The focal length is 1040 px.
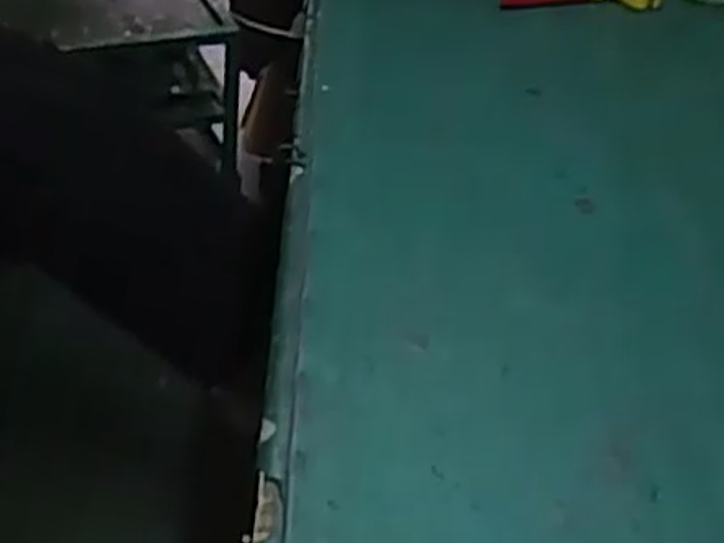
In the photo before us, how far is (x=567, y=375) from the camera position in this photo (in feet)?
1.91

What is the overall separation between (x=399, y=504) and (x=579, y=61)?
501mm

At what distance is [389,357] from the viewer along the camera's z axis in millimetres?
578

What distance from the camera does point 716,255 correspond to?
68.5cm

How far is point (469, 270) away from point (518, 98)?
0.710 ft

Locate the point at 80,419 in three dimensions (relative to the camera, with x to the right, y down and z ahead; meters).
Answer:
(-0.353, 0.186, 1.297)

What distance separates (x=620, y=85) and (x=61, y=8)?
1.00m

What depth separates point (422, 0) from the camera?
3.037 ft

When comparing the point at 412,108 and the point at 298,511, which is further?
the point at 412,108

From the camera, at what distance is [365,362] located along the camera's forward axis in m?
0.57

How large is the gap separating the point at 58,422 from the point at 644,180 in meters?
0.83

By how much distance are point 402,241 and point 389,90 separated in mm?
180

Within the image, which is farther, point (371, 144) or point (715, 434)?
point (371, 144)

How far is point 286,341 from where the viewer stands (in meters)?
0.58

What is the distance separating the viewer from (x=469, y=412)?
55.5 centimetres

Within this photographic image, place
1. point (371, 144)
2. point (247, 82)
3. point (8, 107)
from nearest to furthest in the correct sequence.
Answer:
point (371, 144) < point (8, 107) < point (247, 82)

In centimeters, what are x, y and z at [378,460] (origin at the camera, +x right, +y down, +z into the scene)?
(0.8, 9.5, 52.6)

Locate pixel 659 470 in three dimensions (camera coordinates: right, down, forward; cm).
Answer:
(15.2, 10.1, 53.3)

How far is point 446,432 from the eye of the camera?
1.778 feet

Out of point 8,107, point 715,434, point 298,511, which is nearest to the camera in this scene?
point 298,511

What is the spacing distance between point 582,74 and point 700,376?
353mm

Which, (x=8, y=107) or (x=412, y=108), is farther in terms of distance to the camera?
(x=8, y=107)

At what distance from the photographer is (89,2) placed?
1609mm
